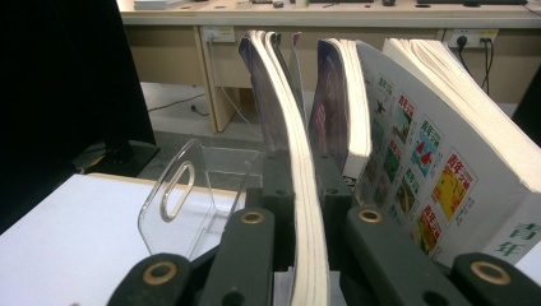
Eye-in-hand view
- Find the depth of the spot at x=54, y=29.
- 1.15 meters
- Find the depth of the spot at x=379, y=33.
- 1.26 meters
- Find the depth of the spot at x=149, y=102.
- 2.23 meters
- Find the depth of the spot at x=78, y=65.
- 1.23 meters
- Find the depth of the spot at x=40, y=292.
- 0.34 meters
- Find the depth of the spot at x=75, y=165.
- 1.46 meters
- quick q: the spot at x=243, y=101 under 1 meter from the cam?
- No
